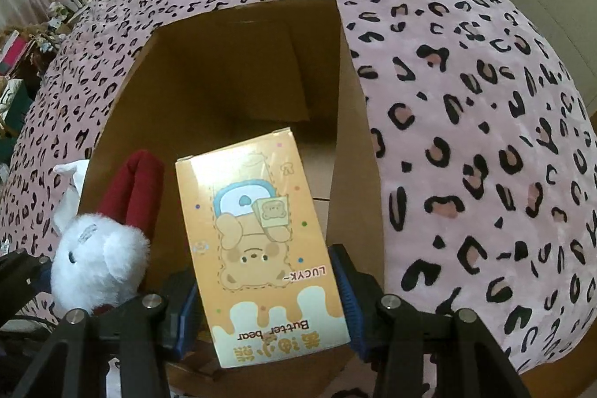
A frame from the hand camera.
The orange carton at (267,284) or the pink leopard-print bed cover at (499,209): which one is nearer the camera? The orange carton
